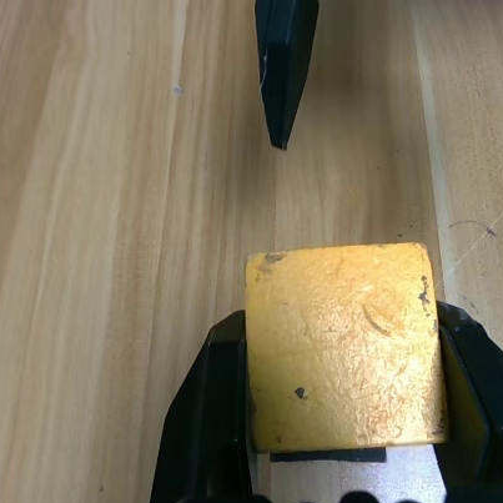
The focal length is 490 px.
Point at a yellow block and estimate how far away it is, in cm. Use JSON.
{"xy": [343, 330], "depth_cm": 10.4}
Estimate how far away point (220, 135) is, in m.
0.263
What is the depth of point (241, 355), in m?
0.102
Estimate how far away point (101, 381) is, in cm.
22.5
